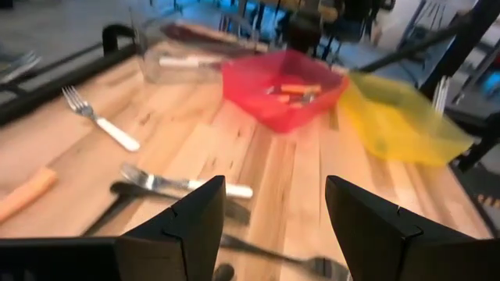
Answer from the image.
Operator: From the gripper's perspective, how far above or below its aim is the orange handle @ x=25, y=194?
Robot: 0.083 m down
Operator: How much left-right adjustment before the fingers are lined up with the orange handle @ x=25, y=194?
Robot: 0.245 m left
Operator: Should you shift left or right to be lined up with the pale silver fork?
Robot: left
